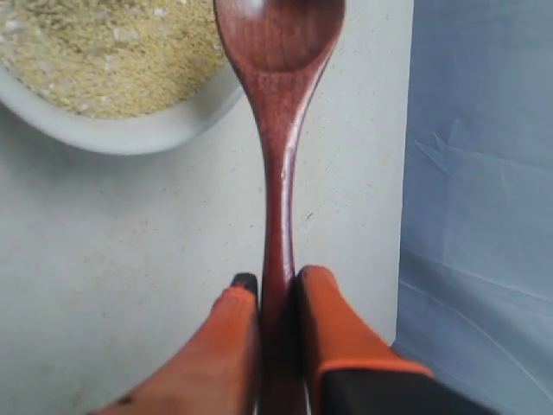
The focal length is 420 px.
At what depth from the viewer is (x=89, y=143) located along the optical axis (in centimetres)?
14.6

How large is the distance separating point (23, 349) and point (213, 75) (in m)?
0.162

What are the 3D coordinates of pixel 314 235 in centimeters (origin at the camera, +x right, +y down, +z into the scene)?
(3.8, 4.4, 40.8)

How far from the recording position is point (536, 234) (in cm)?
57.0

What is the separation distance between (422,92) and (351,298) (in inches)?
11.54

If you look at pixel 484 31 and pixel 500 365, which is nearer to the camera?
pixel 484 31

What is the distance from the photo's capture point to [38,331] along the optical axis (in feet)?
0.700

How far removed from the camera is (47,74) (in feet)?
0.460

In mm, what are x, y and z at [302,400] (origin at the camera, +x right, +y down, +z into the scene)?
(7, 51, 104)

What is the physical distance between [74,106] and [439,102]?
1.713 feet

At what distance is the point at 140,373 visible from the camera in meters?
0.277

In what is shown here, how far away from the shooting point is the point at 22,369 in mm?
212

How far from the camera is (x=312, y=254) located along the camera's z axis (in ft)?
1.362

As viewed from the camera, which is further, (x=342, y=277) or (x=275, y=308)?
(x=342, y=277)

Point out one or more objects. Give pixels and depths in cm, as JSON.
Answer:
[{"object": "wooden spoon", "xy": [278, 130], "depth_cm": 11.8}, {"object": "bowl", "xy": [130, 134], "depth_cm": 16.2}, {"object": "grain", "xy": [104, 52], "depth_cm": 15.9}]

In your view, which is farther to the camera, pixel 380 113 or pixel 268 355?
pixel 380 113

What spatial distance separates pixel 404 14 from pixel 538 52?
17.8cm

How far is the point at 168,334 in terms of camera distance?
28.7 cm
